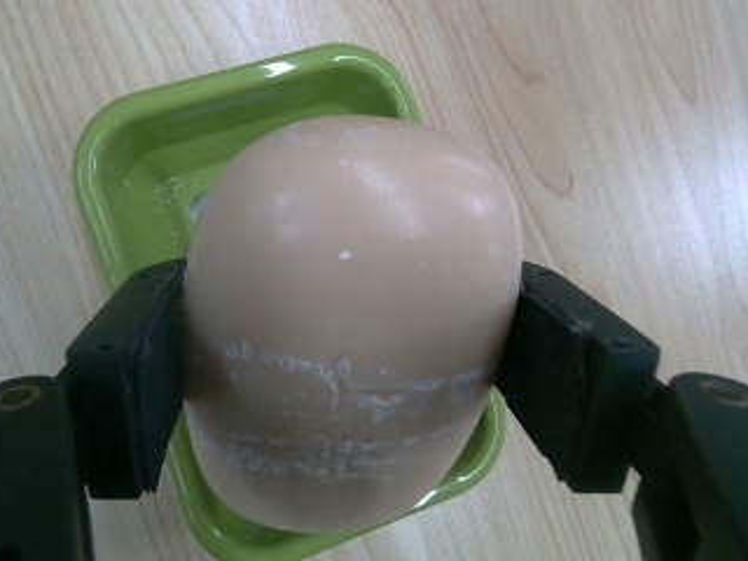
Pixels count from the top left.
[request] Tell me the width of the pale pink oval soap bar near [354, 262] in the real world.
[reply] 5.4 cm
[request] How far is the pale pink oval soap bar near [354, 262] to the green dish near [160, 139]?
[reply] 8.9 cm
